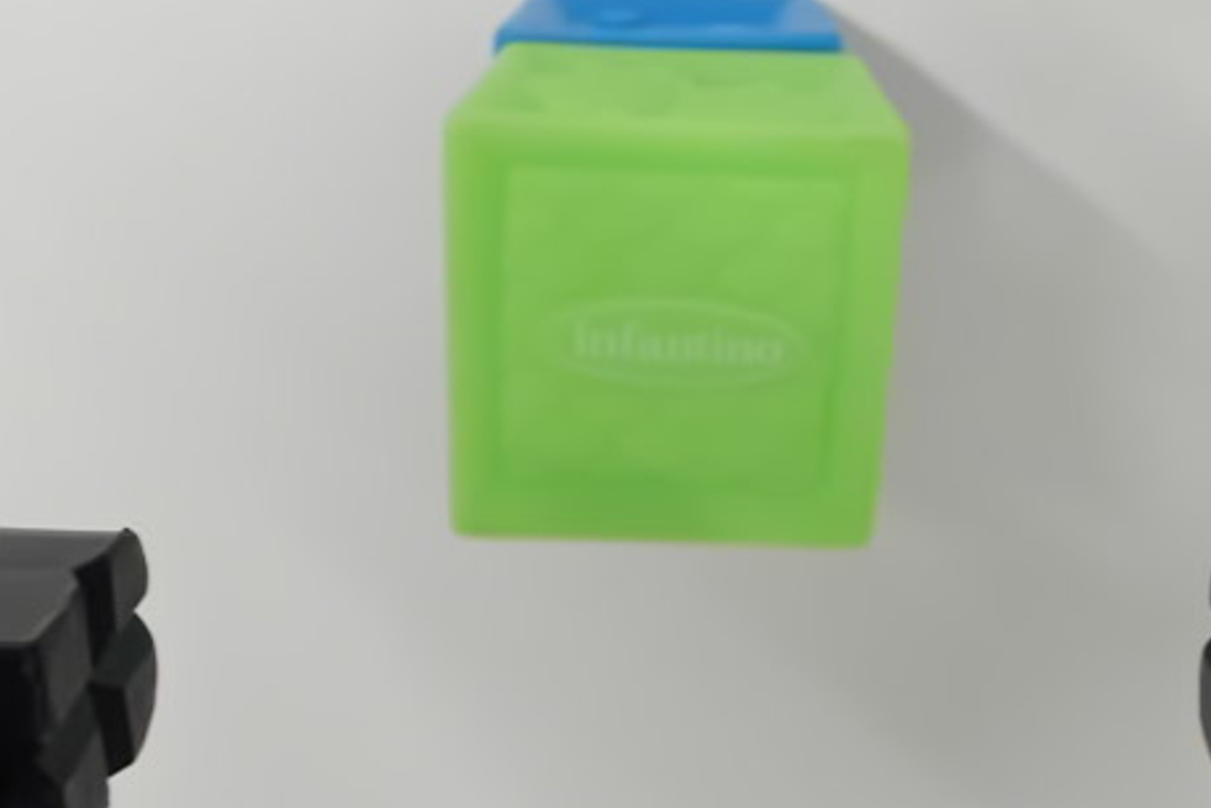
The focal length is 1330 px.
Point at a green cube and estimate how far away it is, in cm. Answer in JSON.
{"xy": [676, 220], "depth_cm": 15.2}
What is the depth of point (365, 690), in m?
0.29
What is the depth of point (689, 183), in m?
0.15
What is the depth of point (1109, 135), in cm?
25.8
